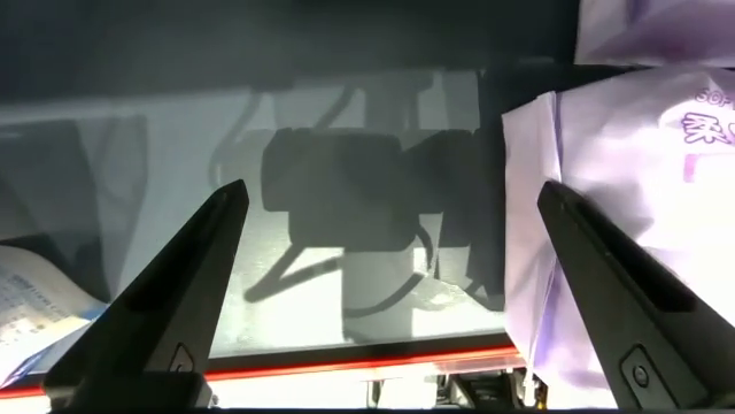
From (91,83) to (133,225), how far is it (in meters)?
0.067

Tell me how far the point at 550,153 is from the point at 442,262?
7.8cm

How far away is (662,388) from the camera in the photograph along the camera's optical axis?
0.241 ft

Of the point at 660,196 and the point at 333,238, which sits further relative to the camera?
the point at 333,238

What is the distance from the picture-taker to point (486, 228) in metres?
0.185

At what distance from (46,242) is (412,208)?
17.5 cm

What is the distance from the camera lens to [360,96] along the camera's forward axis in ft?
0.566

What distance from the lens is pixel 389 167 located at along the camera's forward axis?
178 mm

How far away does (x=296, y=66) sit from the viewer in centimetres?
17.0

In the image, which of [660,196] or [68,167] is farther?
[68,167]

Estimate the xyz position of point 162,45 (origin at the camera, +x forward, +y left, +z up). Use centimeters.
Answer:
(16.6, 9.0, 7.6)

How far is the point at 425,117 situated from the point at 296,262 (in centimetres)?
9.2

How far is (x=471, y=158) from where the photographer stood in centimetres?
17.9

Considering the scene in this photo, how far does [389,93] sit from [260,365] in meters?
0.149

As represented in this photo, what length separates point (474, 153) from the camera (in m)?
0.178

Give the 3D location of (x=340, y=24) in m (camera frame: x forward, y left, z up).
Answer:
(0.168, 0.011, 0.086)

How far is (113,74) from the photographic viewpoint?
0.167 metres

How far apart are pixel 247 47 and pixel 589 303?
16.5 cm

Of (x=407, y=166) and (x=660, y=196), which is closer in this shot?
(x=660, y=196)

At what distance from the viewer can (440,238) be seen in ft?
0.604

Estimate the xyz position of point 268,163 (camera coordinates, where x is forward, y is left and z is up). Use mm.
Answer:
(175, 45, 24)
